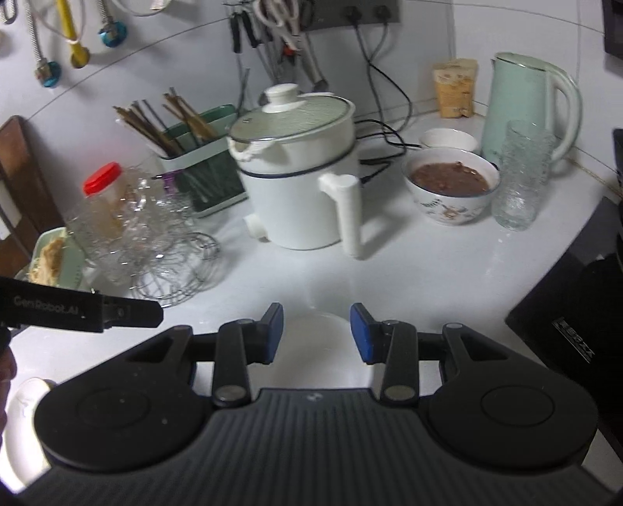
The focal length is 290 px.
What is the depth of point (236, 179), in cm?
52.0
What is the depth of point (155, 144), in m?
0.417
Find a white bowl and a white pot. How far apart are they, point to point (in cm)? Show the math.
White bowl: at (438, 137), depth ≈ 50.5 cm
White pot: at (299, 180), depth ≈ 32.7 cm
Difference across the image ≈ 28.9 cm
Depth difference = 50.5 - 32.7 = 17.8 cm
Total distance = sqrt(difference across the image^2 + depth difference^2) = sqrt(28.9^2 + 17.8^2) = 33.9 cm
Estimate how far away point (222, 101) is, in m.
0.515
